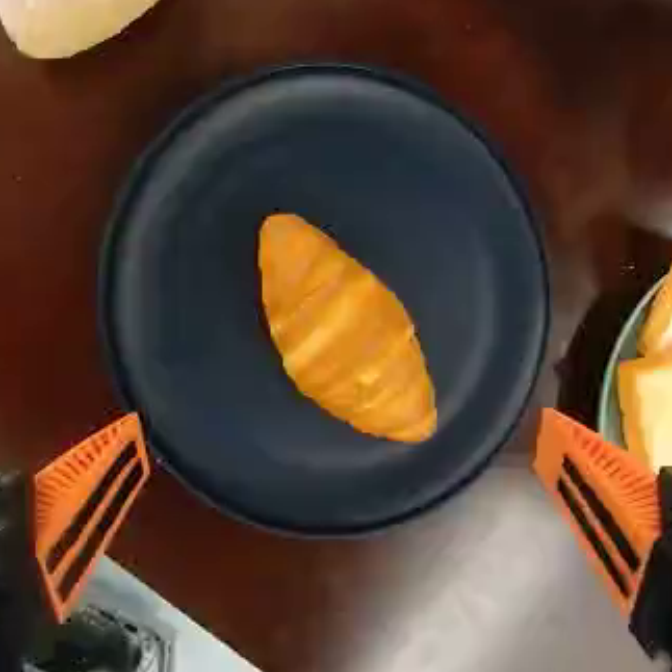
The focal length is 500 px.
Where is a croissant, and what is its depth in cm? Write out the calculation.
Pixel: (342, 329)
Edge pixels: (292, 216), (388, 437)
Apparent span = sqrt((388 - 292)^2 + (437 - 216)^2) = 241 px
Physical span ≈ 12.3 cm
Distance = focal length * physical span / apparent span = 500 * 12.3 / 241 = 25.5 cm
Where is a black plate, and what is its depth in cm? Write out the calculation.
Pixel: (354, 150)
Edge pixels: (323, 65), (323, 533)
Apparent span = 533 - 65 = 468 px
Physical span ≈ 25.1 cm
Distance = focal length * physical span / apparent span = 500 * 25.1 / 468 = 26.8 cm
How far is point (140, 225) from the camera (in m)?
0.243
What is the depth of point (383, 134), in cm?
28.1
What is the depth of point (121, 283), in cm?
24.0
